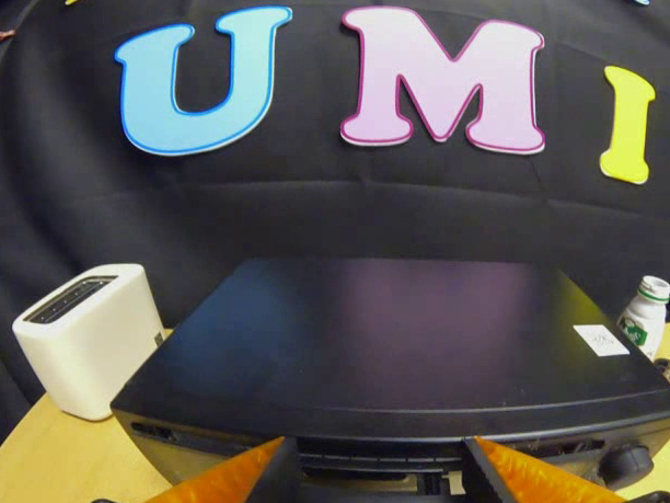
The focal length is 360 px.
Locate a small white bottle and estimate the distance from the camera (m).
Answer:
(645, 315), 0.280 m

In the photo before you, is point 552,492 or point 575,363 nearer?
point 552,492

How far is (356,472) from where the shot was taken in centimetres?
13.2

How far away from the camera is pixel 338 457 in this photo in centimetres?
13.4

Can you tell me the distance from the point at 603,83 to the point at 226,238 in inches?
32.92

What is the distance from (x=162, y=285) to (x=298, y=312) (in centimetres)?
50.1

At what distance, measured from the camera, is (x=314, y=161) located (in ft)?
1.90

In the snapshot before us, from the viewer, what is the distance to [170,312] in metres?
0.65

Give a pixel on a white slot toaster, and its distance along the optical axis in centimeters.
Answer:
(92, 336), 33.5 centimeters

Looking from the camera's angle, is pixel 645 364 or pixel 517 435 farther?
pixel 645 364

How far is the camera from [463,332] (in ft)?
0.68

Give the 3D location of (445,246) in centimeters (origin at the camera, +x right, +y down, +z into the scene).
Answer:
(19.6, -1.4, 62.5)

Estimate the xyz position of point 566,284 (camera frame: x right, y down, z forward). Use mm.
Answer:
(206, 28, 272)

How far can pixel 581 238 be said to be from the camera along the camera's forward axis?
2.032 feet

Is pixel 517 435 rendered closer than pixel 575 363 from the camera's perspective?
Yes

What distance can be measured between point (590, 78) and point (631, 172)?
25.6cm

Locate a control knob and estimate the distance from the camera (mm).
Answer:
(624, 465), 114 mm

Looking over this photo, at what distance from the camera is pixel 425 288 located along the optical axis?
0.27 m

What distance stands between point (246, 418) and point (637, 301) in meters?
0.41

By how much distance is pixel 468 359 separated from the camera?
0.18m

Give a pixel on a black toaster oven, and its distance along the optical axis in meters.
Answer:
[396,353], 0.190 meters
